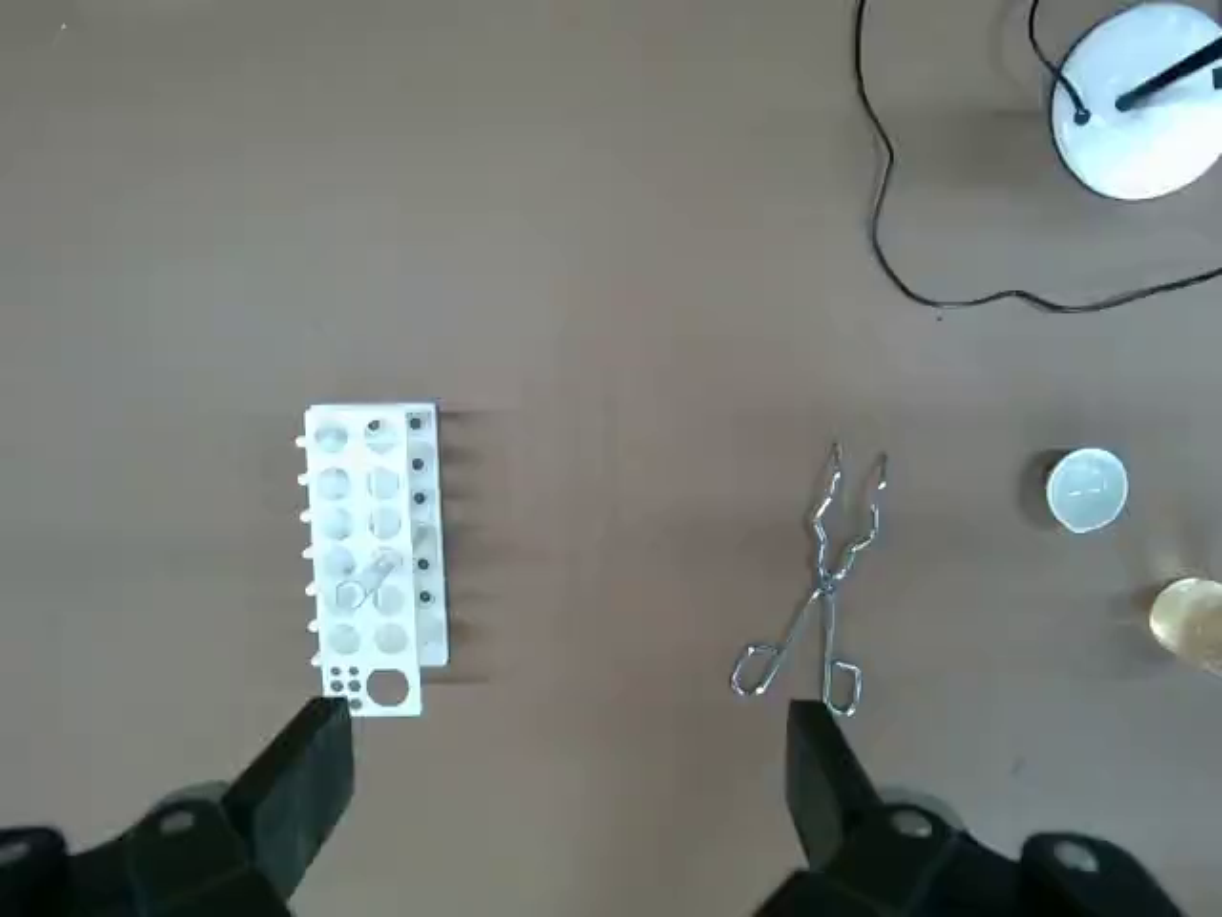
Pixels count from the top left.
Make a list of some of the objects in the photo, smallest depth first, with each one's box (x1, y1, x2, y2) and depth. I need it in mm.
1. clear plastic tube: [336, 548, 403, 609], 517 mm
2. white round lamp base: [1050, 2, 1222, 201], 560 mm
3. small white cup: [1044, 447, 1128, 533], 590 mm

